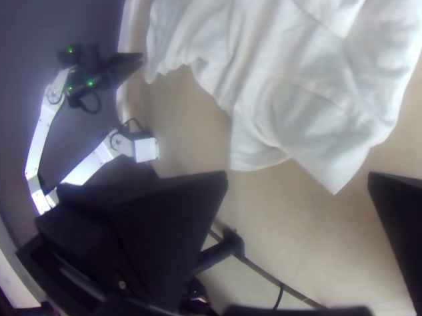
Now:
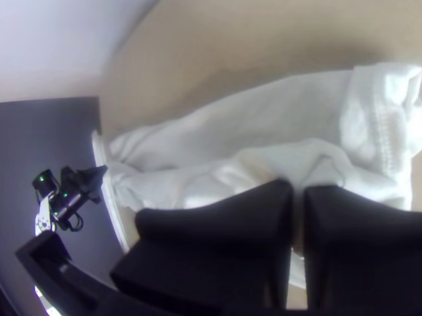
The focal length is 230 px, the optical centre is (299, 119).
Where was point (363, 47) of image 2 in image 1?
out of view
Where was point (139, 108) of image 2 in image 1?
out of view
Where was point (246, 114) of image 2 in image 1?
out of view
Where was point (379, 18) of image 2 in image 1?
out of view
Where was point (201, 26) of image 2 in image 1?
out of view
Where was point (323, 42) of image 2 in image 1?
out of view
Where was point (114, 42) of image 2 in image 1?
out of view
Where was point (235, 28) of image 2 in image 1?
out of view
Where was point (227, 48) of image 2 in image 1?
out of view
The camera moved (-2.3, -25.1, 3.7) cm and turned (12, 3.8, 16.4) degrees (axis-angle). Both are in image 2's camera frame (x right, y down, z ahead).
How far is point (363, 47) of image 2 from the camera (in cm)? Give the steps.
In image 1: out of view, so can't triangulate
Estimated depth ≈ 14.0 cm
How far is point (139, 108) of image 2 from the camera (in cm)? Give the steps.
In image 1: out of view, so can't triangulate
Estimated depth ≈ 31.6 cm
